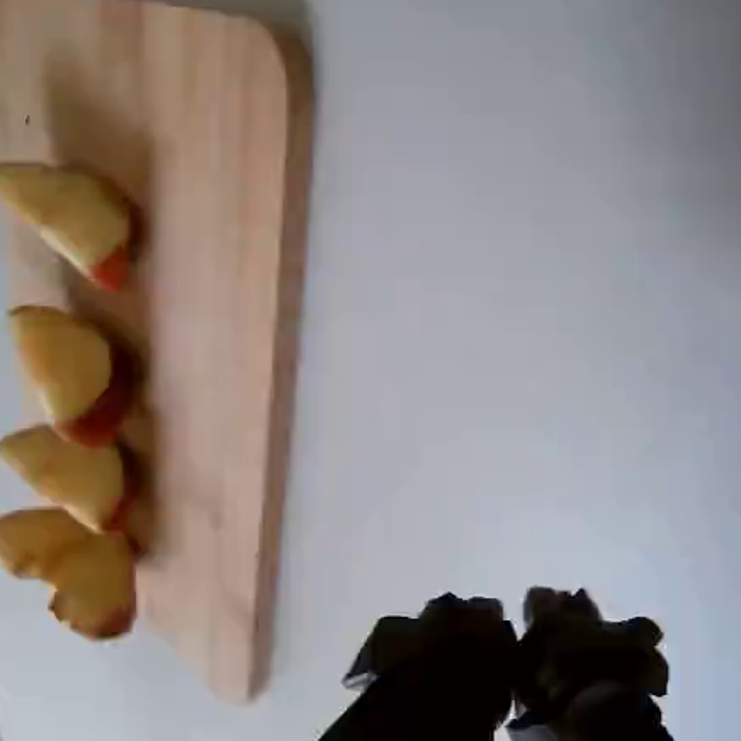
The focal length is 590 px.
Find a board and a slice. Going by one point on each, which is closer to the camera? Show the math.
Board: pixel (186, 104), depth ≈ 14.0 cm
Slice: pixel (79, 213), depth ≈ 16.1 cm
Comparison: 14.0 < 16.1
Closer: board
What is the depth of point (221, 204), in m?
0.142
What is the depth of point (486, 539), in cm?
13.0
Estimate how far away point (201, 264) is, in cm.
15.4
